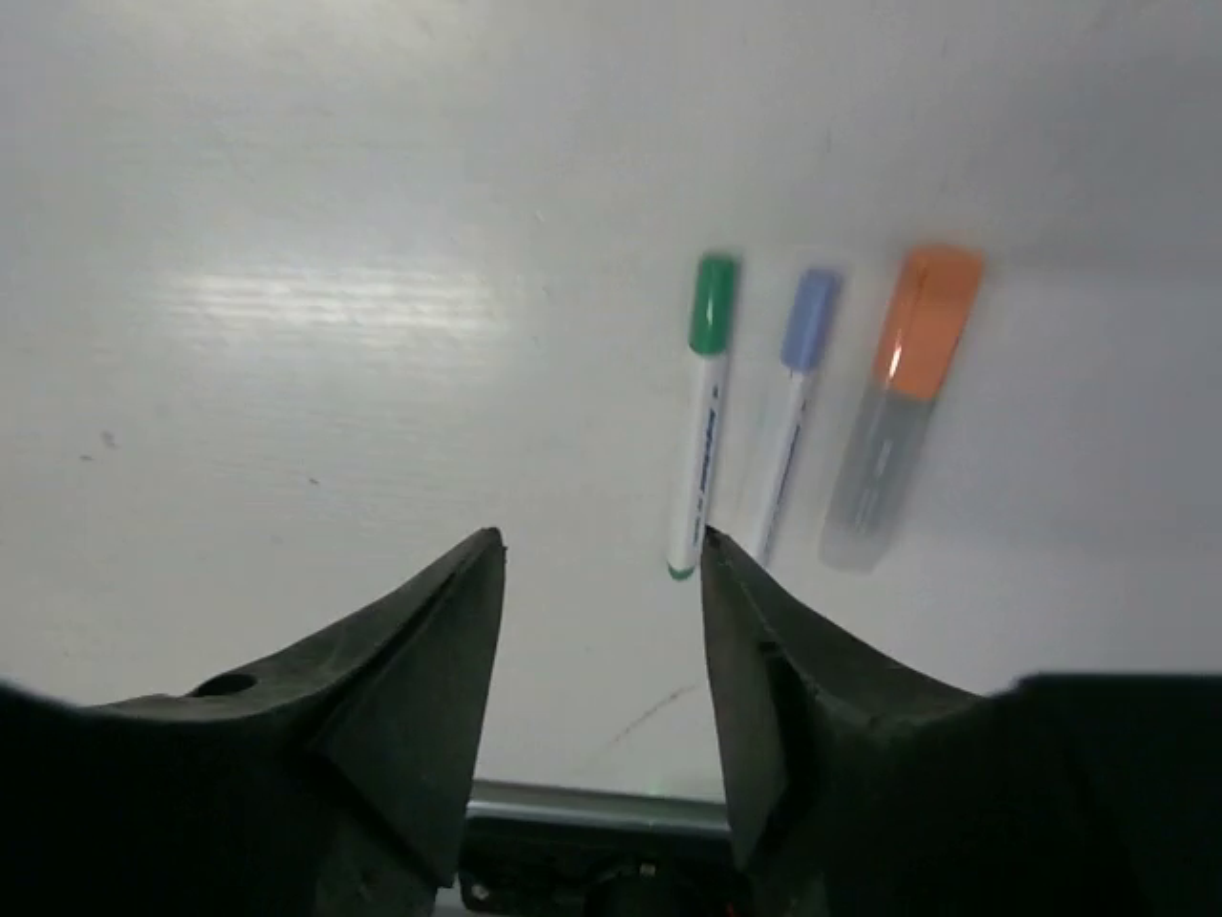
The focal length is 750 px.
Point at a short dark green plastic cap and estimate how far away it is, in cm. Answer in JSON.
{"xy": [718, 268], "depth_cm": 24.1}
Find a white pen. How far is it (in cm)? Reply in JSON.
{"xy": [770, 469], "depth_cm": 27.6}
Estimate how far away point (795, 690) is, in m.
0.074
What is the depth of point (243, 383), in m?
0.281
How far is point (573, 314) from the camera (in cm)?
25.6
